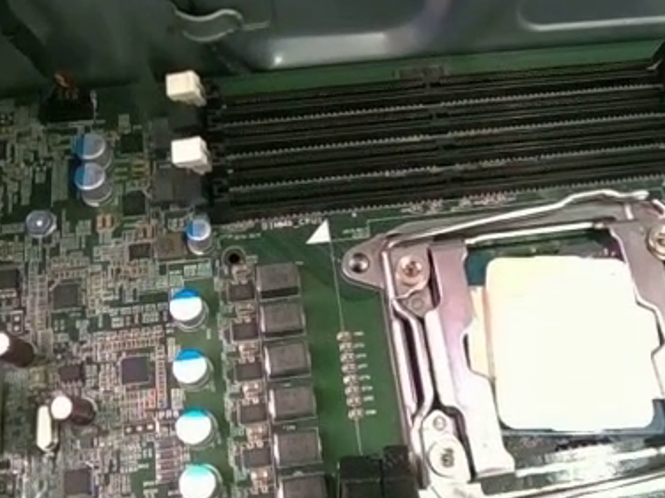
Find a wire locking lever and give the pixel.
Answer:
[535,211]

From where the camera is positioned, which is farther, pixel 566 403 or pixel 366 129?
pixel 366 129

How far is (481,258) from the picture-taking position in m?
0.184

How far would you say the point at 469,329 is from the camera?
175 millimetres

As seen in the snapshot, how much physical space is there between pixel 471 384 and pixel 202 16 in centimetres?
11.6

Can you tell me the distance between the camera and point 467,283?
0.179 m

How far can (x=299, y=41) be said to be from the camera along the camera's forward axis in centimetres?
20.1

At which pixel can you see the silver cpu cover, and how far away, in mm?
[414, 311], 179 mm

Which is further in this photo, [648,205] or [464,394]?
[648,205]

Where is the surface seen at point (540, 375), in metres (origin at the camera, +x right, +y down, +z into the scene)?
(0.050, 0.030, 0.170)

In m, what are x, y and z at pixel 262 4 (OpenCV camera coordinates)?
(-0.019, -0.065, 0.183)

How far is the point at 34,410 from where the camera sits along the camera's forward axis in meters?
0.169

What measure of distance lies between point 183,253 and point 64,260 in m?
0.031

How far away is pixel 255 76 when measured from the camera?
0.666 ft

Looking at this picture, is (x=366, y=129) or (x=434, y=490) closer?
(x=434, y=490)

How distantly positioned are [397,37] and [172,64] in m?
0.066

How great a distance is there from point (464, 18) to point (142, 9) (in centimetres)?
8.9

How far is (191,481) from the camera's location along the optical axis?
158 mm

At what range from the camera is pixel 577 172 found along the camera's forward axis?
0.196 meters
